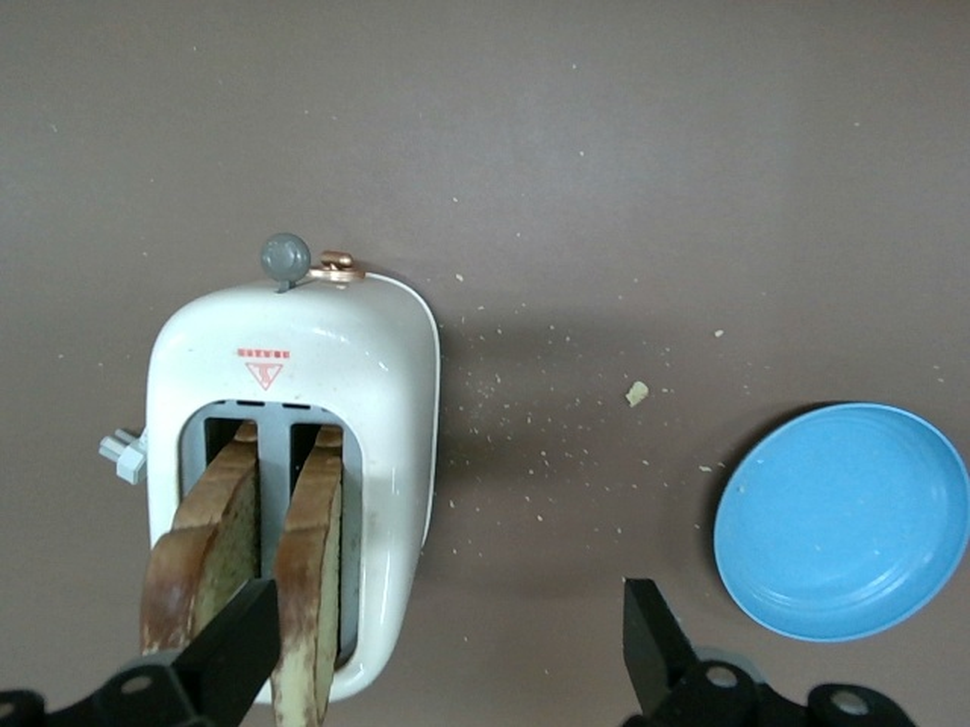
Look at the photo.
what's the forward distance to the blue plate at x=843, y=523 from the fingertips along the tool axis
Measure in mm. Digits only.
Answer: 292
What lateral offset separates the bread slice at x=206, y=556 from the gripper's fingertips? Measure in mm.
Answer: left 103
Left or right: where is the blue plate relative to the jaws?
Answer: right
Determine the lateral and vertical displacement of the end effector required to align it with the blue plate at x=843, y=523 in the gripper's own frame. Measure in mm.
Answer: right 290 / down 86
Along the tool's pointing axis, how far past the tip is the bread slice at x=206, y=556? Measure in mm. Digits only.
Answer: 67
